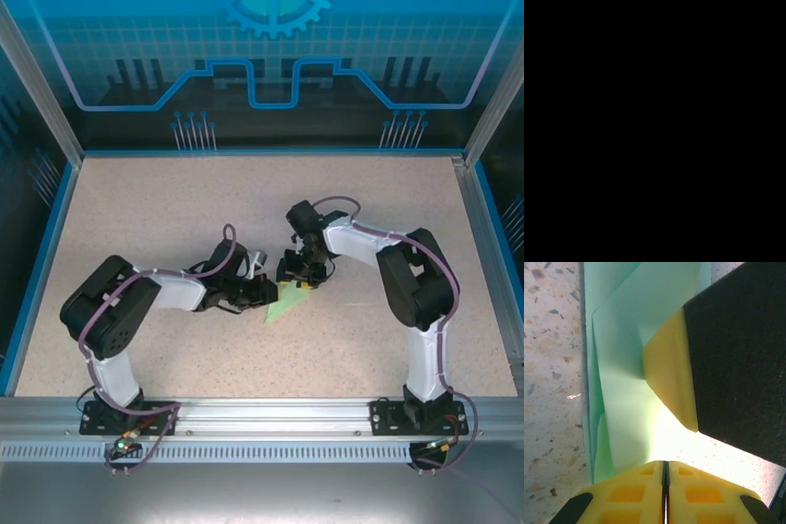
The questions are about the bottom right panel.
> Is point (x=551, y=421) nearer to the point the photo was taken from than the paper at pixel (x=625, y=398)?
Yes.
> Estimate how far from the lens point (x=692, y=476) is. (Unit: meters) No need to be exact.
I'd estimate 0.07 m.
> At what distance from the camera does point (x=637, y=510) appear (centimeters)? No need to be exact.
Point (x=637, y=510) sits about 6 cm away.
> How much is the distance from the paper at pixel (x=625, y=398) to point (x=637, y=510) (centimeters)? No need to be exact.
Close to 5 cm.
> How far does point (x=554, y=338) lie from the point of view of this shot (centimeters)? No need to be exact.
It's about 7 cm away.
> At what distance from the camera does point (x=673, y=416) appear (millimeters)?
Around 126 mm.
